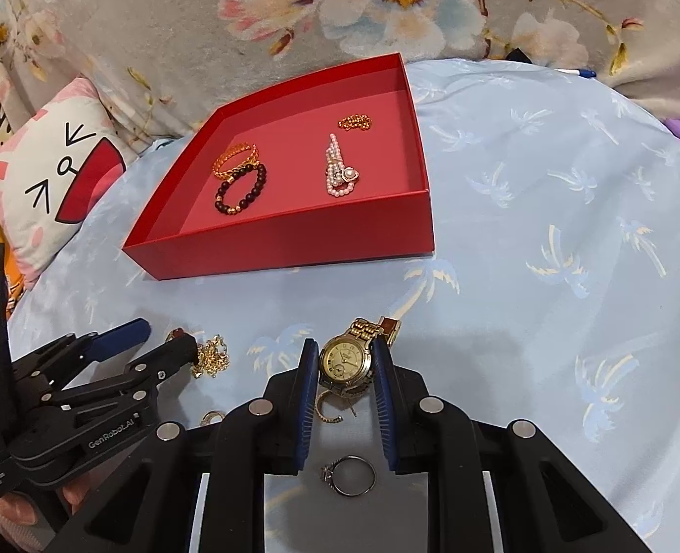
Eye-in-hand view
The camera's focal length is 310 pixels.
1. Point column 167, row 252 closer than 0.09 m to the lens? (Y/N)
N.
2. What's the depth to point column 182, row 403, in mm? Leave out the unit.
162
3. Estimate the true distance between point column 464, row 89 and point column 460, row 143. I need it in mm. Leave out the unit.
95
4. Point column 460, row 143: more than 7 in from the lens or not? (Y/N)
Y.
